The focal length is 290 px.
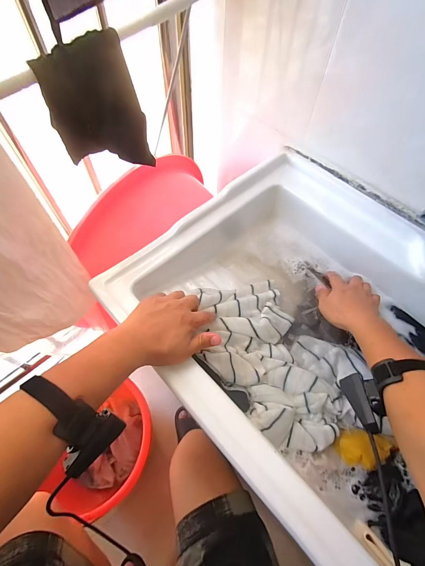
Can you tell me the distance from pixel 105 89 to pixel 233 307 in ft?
1.263

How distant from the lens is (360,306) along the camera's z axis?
467mm

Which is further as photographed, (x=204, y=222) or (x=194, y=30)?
(x=194, y=30)

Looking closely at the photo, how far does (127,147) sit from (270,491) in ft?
1.722

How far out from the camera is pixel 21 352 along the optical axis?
2.464 ft

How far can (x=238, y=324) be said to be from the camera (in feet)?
1.649

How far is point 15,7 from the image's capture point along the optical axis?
428mm

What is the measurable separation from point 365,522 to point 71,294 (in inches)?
22.78

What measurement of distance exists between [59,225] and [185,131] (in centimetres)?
46.6

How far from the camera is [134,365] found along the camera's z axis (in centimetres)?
33.7

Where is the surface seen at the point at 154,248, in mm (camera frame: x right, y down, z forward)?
(-108, -65, 532)

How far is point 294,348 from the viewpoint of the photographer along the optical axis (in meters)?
0.515

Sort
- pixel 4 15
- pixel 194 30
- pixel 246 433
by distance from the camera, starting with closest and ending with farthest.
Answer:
pixel 246 433 < pixel 4 15 < pixel 194 30

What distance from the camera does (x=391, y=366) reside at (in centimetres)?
35.2

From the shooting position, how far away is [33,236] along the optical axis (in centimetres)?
45.8

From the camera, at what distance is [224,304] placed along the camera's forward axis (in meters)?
0.517

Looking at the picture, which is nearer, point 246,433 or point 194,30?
point 246,433

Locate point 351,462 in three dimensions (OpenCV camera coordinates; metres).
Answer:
(0.207, 0.268, 0.426)

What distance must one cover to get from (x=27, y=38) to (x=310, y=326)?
2.259ft

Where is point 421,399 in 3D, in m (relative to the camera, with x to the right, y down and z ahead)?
(0.220, 0.122, 0.301)

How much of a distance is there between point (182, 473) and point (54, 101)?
0.643 m

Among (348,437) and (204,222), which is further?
(204,222)

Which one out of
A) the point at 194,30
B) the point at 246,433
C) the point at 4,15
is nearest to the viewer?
the point at 246,433
